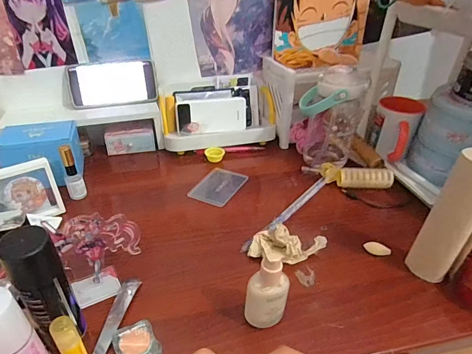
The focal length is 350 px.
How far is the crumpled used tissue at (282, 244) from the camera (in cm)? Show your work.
Endpoints: (253, 236), (323, 249)
Physical size ≈ 9.5 cm
Size in the image = √((323 − 253)² + (249 − 236)²) = 71 px
Distance = focal length × physical size ÷ size in the image = 350 × 9.5 ÷ 71 = 46.8 cm
